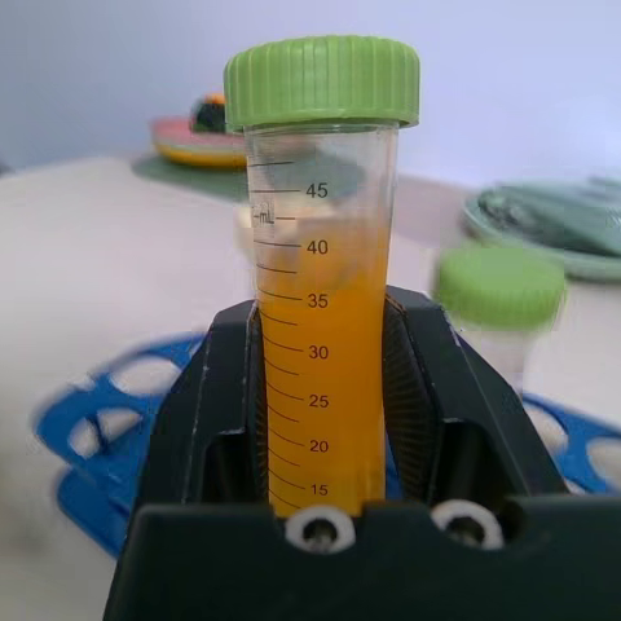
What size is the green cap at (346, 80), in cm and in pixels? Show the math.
Actual span ≈ 3.1 cm
Edges: (224, 83), (418, 79)
Apparent span = √((418 - 224)² + (83 - 79)²) = 194 px
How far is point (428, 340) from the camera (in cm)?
7.8
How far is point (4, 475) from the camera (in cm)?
21.4
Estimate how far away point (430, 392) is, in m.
0.068
